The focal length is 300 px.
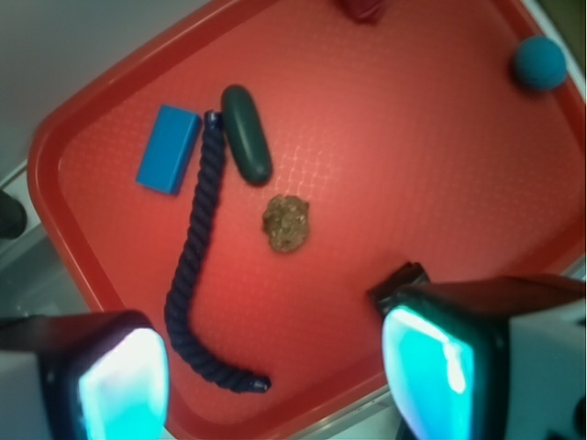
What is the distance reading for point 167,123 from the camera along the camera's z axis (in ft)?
0.705

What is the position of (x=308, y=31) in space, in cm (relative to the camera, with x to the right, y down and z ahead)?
(2.3, -14.5, 22.1)

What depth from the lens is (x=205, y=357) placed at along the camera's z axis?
0.712ft

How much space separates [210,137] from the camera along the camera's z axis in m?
0.212

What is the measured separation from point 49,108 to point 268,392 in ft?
0.897

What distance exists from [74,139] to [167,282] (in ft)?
0.451

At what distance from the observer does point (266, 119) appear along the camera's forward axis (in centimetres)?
22.4

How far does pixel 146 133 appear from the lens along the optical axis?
22.9 centimetres

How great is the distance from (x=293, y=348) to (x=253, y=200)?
115 mm

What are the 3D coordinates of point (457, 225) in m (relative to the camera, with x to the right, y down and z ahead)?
(0.132, 0.001, 0.219)

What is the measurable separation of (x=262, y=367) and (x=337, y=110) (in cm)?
20.1

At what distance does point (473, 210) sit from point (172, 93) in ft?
0.798

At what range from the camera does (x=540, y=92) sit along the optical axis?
21.4cm

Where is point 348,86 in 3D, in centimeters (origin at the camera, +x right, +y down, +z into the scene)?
(5.2, -10.2, 22.1)

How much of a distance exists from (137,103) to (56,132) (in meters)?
0.067

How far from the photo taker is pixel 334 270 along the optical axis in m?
0.223

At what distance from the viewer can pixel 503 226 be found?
0.217 meters

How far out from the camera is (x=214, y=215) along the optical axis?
22.6cm
